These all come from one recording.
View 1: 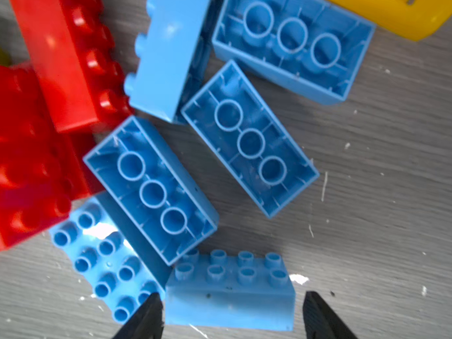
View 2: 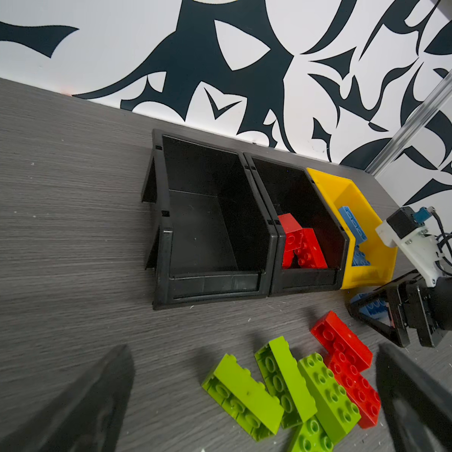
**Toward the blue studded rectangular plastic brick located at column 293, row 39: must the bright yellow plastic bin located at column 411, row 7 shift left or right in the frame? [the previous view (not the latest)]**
left

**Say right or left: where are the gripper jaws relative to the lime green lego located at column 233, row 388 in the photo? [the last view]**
right

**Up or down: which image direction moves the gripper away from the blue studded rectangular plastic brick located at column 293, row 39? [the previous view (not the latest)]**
down

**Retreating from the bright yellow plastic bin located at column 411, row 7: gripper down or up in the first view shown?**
down

